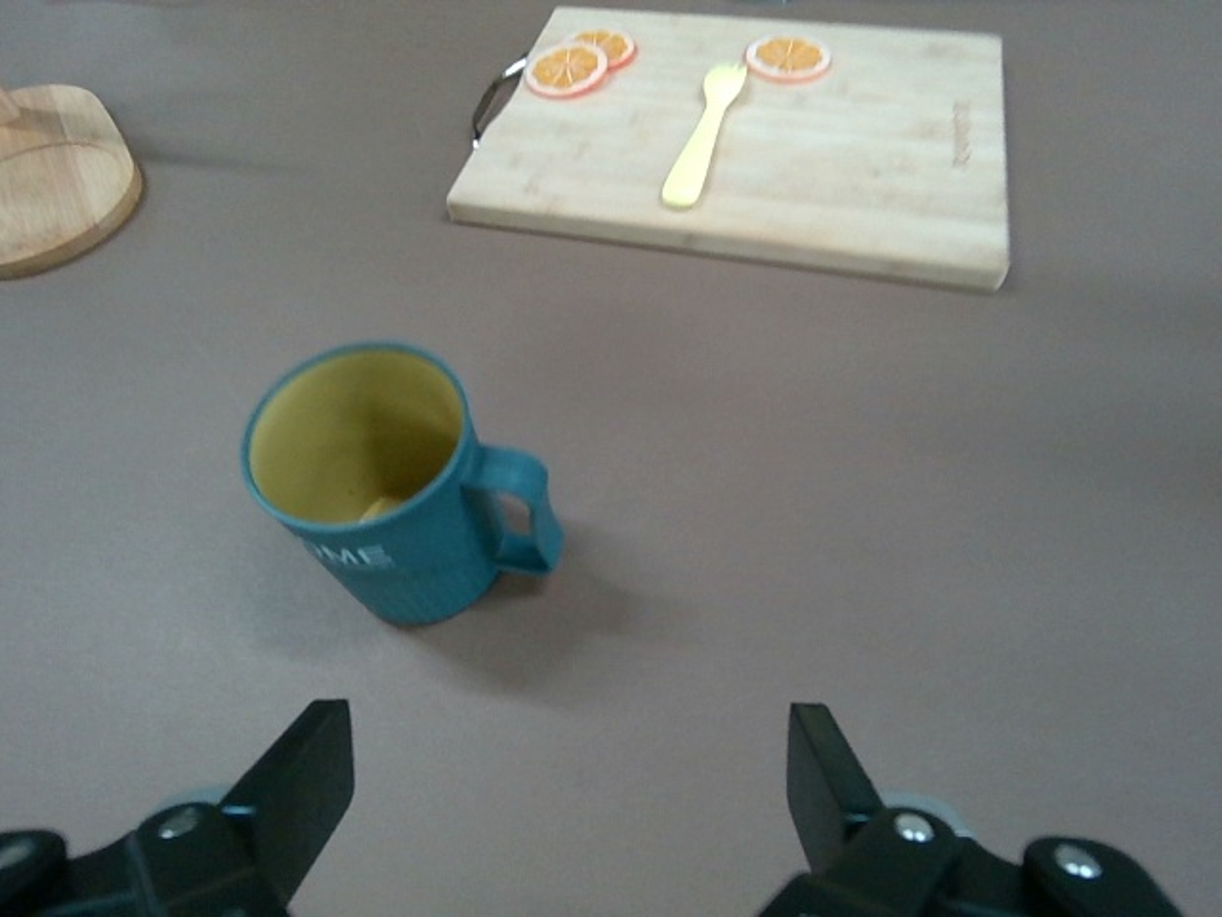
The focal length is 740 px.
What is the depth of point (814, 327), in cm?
40.4
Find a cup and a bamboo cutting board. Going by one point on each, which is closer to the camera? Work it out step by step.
Cup: pixel (367, 459), depth ≈ 32.9 cm
Bamboo cutting board: pixel (863, 170), depth ≈ 44.7 cm
Compare the depths: 32.9 < 44.7
Answer: cup
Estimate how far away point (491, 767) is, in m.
0.29
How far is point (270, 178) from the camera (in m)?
0.51
